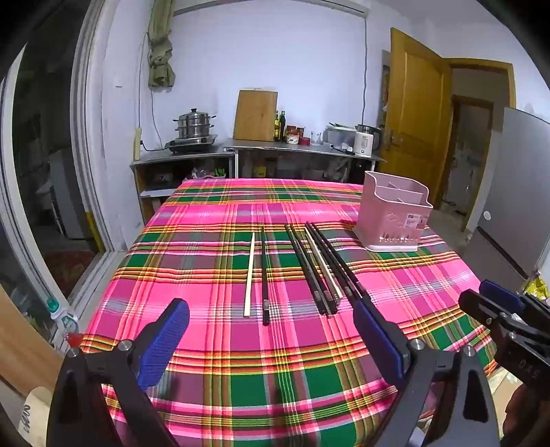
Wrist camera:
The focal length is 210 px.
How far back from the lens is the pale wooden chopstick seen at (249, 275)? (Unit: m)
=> 0.321 m.
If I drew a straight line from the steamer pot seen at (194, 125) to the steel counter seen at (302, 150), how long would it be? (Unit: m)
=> 0.767 m.
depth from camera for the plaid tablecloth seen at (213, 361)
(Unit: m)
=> 0.201 m.
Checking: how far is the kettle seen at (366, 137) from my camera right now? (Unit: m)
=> 1.270 m.
